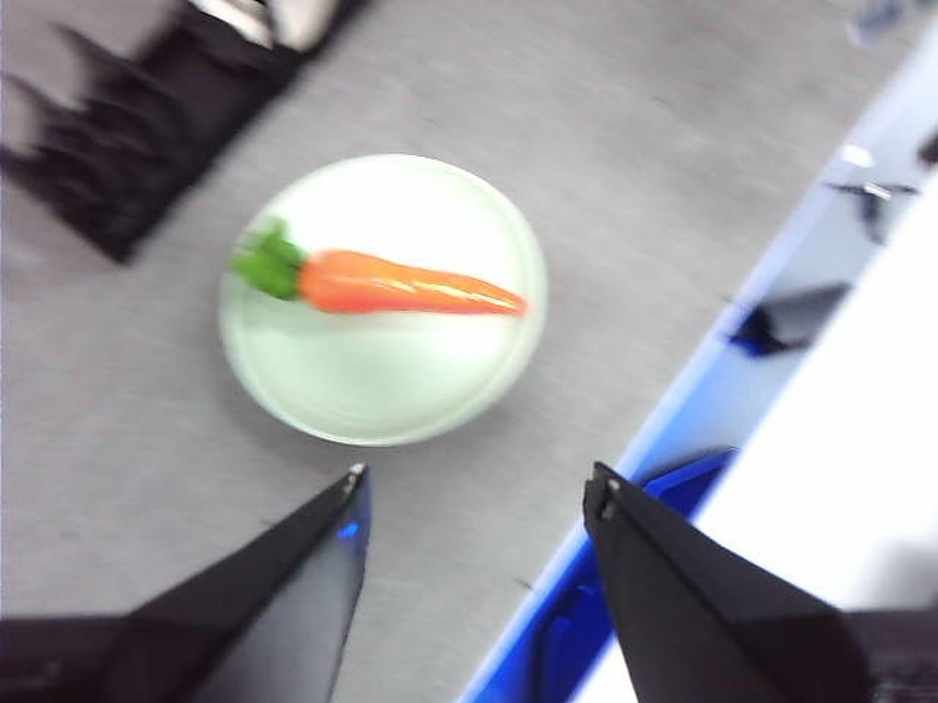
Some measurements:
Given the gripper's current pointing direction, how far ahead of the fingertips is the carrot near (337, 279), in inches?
11.2
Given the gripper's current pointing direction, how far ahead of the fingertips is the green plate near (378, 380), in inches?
10.9
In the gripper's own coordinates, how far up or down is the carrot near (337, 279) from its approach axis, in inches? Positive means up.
-1.1
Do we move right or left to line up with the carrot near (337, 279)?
left
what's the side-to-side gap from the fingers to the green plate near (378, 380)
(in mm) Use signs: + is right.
-64
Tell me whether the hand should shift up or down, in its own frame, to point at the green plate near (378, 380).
down
